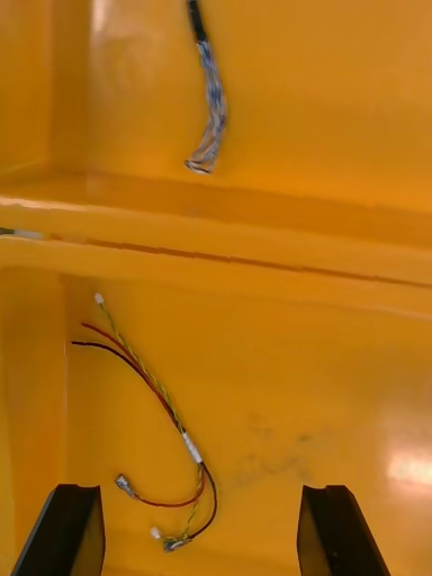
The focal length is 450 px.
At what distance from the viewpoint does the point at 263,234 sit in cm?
18.3

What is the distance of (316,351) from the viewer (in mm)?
269

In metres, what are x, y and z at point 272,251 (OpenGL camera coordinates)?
(0.023, 0.015, -0.184)

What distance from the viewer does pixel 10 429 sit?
23.4cm

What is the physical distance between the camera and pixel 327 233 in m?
0.186

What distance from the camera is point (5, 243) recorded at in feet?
0.635

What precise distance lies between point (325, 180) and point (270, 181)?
0.029m

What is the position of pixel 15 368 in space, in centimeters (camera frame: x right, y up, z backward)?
(-10.6, -4.2, -23.0)

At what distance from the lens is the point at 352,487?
30.0cm

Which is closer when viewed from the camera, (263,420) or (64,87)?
(64,87)

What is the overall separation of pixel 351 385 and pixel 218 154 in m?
0.159

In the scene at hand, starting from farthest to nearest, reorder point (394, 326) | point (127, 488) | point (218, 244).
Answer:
point (127, 488) → point (394, 326) → point (218, 244)

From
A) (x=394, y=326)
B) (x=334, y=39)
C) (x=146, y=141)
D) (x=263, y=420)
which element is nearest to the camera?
(x=334, y=39)

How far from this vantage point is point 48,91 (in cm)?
23.0

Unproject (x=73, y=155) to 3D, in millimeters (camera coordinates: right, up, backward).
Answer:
(-79, 73, -242)

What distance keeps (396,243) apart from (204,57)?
12.8 cm

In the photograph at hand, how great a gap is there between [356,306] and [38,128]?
0.182 meters

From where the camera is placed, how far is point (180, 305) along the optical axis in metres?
0.267

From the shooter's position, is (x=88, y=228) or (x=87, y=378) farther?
(x=87, y=378)

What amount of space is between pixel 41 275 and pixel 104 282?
1.45 inches

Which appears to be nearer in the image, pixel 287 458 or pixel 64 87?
pixel 64 87

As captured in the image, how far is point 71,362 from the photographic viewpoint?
0.947 ft
